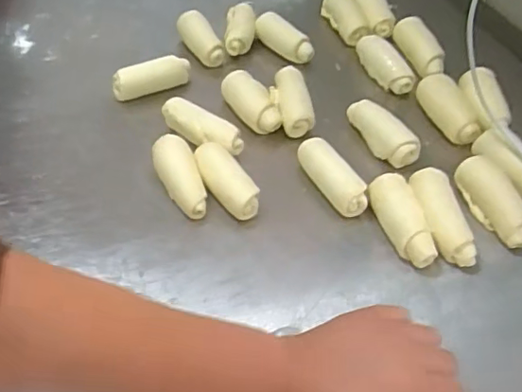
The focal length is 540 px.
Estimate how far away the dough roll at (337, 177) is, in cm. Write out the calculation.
Edges: (301, 142), (364, 211)
Physical size ≈ 9.1 cm
Apparent size = √((364 − 301)² + (211 − 142)²) = 93 px
Distance = focal length × physical size / apparent size = 540 × 9.1 / 93 = 52.8 cm
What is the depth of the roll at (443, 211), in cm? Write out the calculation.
Edges: (423, 168), (467, 268)
Physical size ≈ 10.0 cm
Apparent size = √((467 − 423)² + (268 − 168)²) = 109 px
Distance = focal length × physical size / apparent size = 540 × 10.0 / 109 = 49.5 cm
